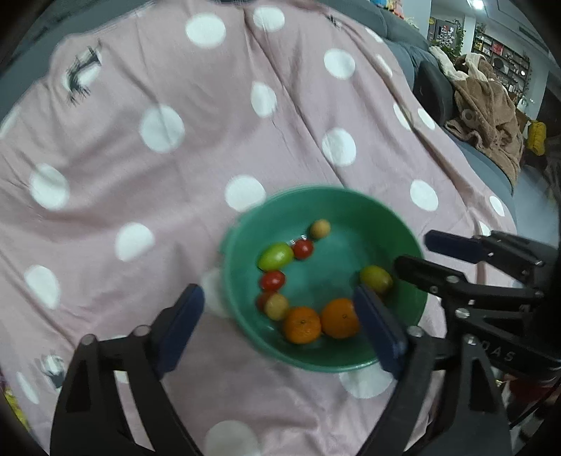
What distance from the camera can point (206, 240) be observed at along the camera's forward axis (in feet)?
0.930

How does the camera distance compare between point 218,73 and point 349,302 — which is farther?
point 218,73

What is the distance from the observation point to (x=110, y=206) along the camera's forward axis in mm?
246

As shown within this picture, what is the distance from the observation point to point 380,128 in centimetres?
36.3

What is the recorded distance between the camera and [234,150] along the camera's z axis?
0.357m

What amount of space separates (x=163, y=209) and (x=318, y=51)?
42.1cm

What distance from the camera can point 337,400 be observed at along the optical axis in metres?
0.170

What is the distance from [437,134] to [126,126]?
68.8 cm

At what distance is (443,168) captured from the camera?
1.186ft

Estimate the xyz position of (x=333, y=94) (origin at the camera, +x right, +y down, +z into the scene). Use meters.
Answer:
(0.103, -0.265, 0.352)

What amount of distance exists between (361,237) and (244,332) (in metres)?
0.194

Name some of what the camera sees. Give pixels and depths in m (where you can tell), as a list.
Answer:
- green bowl [385,225]: 0.243 m
- pink cloth [175,182]: 0.309 m
- brown blanket [487,105]
- small tan fruit [319,229]: 0.282 m

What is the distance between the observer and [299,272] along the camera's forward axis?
0.273m

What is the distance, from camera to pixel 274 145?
383mm

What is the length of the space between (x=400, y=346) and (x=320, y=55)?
47.2 centimetres

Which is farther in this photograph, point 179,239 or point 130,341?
point 179,239

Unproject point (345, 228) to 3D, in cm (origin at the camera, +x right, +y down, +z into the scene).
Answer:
(9.0, -0.2, 28.9)

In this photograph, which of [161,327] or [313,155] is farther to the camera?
[313,155]
